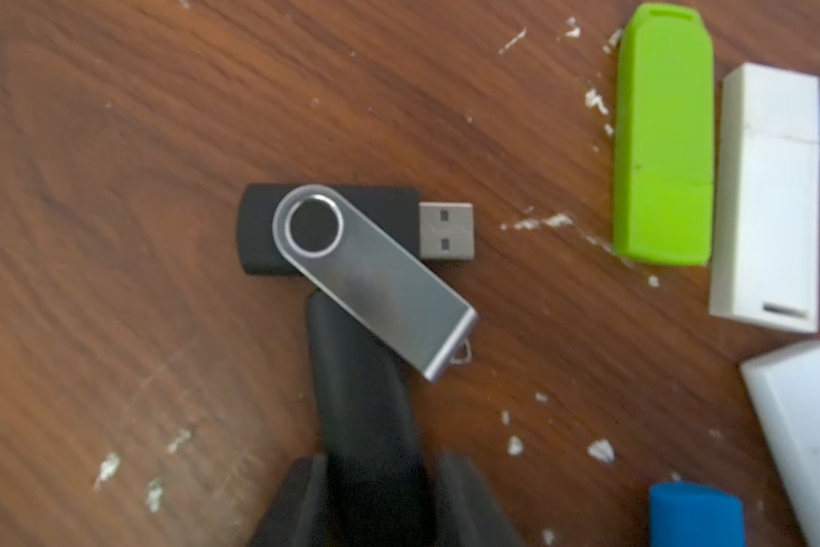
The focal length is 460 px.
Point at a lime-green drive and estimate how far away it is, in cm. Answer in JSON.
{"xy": [666, 53], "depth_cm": 11.0}
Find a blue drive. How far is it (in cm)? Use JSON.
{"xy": [698, 536], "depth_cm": 9.0}
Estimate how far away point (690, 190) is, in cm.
10.4
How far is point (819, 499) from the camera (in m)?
0.093
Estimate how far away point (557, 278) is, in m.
0.107
